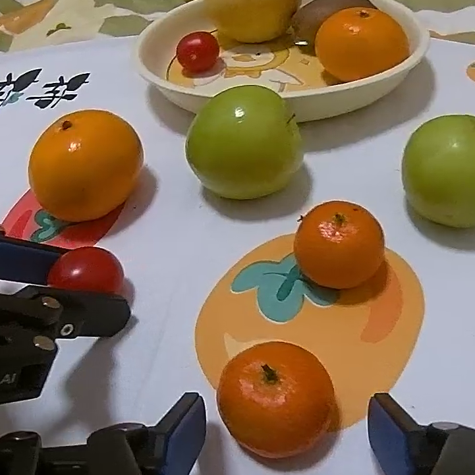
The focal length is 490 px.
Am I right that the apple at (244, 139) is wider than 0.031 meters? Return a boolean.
True
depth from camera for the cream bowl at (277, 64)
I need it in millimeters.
317 millimeters.
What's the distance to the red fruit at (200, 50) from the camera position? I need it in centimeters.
30.0 centimeters.
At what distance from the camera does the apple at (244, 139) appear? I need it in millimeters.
208 millimeters.
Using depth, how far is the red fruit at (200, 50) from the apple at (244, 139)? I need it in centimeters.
13.7 centimeters.
